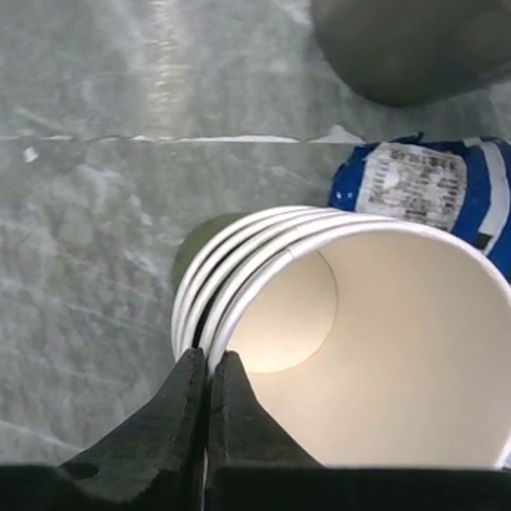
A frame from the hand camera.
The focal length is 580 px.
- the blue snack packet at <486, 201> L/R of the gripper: right
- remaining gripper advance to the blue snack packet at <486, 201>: 0.130 meters
